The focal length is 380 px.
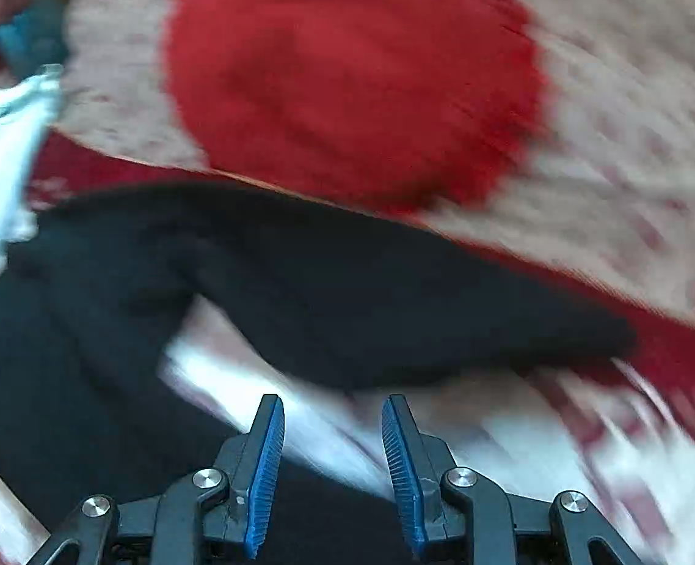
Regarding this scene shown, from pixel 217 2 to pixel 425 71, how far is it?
0.708ft

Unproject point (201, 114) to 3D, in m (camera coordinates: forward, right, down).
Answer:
(0.362, -0.157, -0.188)

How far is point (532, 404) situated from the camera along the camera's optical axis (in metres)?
0.18

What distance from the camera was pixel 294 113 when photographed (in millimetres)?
318

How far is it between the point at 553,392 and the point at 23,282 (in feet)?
1.36

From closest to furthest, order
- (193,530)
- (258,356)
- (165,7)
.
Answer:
(193,530), (258,356), (165,7)

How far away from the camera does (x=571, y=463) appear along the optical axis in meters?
0.16

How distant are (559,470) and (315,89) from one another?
330 mm

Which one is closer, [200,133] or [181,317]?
[181,317]

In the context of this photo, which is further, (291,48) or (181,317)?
(291,48)

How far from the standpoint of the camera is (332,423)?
18.3 centimetres

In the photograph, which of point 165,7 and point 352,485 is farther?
point 165,7

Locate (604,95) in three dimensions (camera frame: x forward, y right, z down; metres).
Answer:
(0.289, 0.269, -0.199)

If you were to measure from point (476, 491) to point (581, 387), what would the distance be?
166 millimetres

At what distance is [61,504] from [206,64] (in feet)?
1.29

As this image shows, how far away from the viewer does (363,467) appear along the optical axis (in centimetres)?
16.6

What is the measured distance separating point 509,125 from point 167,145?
47.3 cm

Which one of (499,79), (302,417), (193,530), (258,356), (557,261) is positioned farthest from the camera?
(557,261)

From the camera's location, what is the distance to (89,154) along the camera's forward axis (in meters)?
0.43

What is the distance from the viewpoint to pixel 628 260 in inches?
12.79

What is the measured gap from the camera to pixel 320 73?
0.29 m

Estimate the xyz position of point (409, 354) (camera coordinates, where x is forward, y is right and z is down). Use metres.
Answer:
(0.185, 0.031, 0.036)

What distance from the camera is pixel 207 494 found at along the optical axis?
69 millimetres
